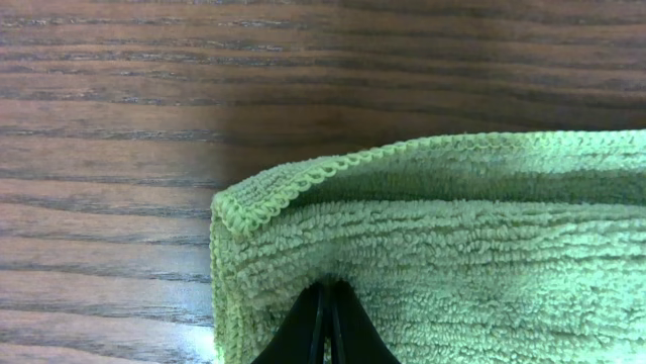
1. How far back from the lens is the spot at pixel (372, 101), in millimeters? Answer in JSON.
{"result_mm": 89}
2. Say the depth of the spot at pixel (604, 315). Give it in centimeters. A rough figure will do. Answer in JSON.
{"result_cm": 9}
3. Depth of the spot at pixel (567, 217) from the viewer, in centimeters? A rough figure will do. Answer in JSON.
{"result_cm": 9}
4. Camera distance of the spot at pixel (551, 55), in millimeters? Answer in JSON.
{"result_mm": 88}
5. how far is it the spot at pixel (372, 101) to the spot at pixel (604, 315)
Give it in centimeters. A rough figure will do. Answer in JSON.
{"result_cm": 9}
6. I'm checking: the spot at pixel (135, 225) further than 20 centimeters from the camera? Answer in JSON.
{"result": false}
